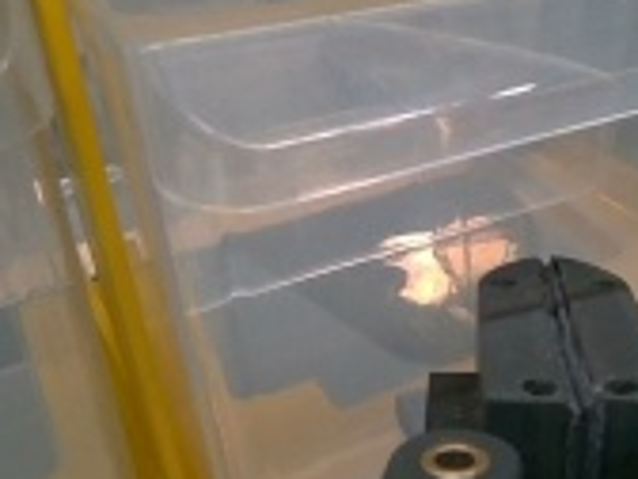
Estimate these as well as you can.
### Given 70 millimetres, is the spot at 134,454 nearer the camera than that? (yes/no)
no

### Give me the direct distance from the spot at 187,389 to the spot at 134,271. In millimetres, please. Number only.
19

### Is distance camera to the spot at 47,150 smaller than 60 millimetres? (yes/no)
no

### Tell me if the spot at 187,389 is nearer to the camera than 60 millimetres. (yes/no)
no

